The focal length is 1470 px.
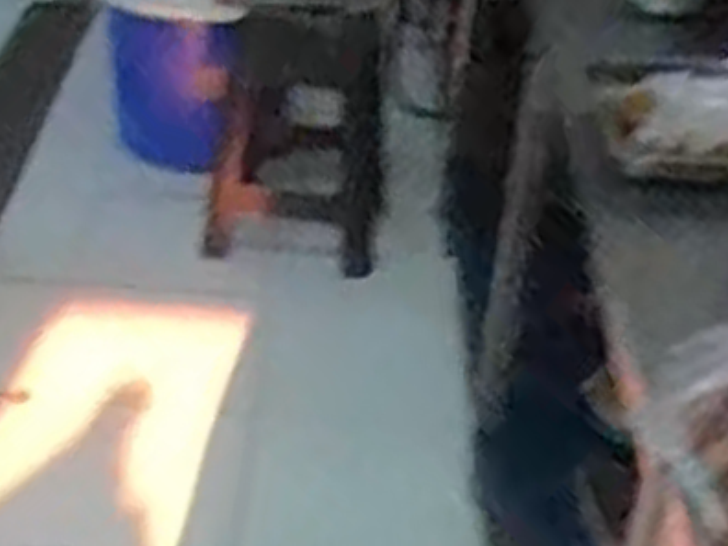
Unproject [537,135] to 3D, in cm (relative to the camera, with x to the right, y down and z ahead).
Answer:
(24.6, -19.7, 213.6)

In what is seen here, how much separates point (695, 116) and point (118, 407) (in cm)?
126.3

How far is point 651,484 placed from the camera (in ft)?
3.791

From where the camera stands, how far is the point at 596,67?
203.5cm

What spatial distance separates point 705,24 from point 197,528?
1047mm

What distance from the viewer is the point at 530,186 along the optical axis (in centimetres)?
212.5

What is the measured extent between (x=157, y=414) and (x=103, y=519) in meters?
0.218

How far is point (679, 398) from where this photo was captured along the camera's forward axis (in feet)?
3.649

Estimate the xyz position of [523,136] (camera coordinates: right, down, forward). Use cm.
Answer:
(23.1, -19.9, 218.9)

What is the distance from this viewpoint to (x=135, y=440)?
2.444 meters

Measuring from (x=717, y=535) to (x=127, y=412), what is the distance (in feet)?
4.986

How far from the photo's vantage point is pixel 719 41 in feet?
6.665

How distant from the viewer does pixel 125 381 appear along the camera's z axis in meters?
2.495

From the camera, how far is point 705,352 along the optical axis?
3.653ft

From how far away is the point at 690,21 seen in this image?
2.025m

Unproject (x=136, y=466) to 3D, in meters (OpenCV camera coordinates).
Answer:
(-0.377, 0.321, 2.427)
